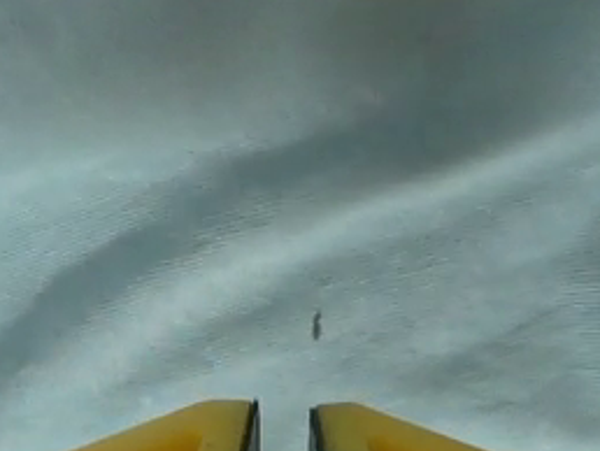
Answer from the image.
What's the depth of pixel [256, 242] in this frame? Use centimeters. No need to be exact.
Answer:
The camera is 13 centimeters from pixel [256, 242].
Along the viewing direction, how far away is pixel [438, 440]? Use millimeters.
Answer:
84 millimeters or so.
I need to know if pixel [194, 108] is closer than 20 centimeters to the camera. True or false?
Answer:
true
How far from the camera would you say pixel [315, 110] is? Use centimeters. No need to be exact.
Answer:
Roughly 11 centimeters from the viewpoint.
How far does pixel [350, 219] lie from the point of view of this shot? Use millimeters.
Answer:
About 121 millimeters from the camera.
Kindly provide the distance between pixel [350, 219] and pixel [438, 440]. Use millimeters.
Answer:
Just about 43 millimeters.
